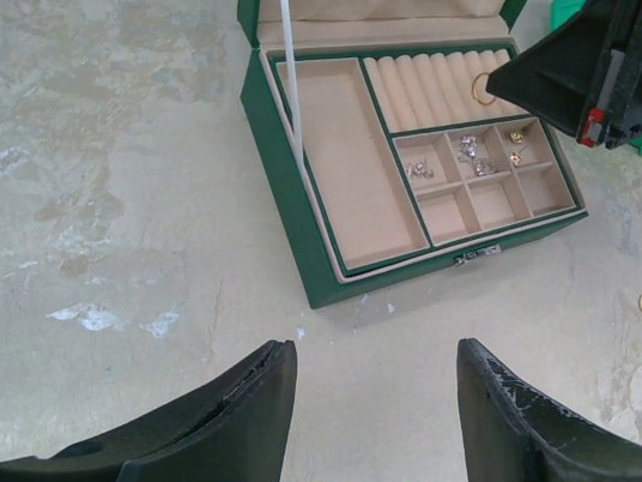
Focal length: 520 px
**Quick one: depth of the surface at [491, 284] (millimetres)? A rough figure will do. Write numbers in words.**
four hundred fourteen millimetres

**The surface at [605, 284] vs the surface at [49, 226]: how much deeper into the scene is the first (millimetres)? A rough figure will do. Write numbers in words.**
one hundred six millimetres

**How far are the surface at [183, 152] and the surface at [615, 423] from each other (millimetres)? A rough figure will do. Write numbers in words.**
four hundred eleven millimetres

**Is the surface at [412, 98] nearer than 500 millimetres to the camera or not?**
yes

**Quick one: depth of the surface at [183, 152] (millimetres)? A rough figure will do. Write numbers in words.**
three hundred seventy-nine millimetres

